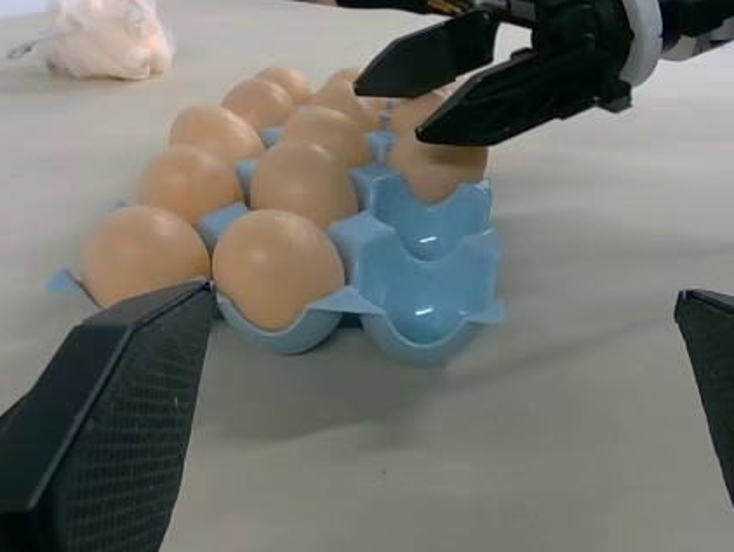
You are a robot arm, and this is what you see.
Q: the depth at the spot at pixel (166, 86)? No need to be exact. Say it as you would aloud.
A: five hundred forty millimetres
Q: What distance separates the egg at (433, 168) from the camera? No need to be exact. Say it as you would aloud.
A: two hundred seventy-four millimetres
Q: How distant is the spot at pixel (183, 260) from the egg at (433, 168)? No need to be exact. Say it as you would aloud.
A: one hundred eight millimetres
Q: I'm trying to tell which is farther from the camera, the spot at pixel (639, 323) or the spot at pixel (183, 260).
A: the spot at pixel (639, 323)
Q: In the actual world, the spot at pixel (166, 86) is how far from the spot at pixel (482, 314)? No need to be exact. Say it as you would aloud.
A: four hundred twenty-two millimetres
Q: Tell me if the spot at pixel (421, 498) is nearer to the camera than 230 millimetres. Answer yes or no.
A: yes
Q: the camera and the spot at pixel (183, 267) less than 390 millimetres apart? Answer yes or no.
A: yes
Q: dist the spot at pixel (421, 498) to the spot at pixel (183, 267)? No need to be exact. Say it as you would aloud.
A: one hundred three millimetres
